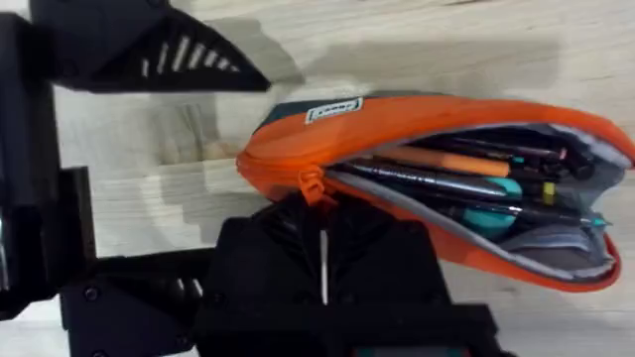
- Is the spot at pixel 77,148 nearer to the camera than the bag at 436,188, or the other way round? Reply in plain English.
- The bag at 436,188 is nearer.
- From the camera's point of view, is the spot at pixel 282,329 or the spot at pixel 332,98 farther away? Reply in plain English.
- The spot at pixel 332,98 is more distant.
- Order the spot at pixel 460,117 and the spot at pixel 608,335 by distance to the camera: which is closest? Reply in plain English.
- Closer: the spot at pixel 460,117
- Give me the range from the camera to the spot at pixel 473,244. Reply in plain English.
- 19.8 cm from the camera.
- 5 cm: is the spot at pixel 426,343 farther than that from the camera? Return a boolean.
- True
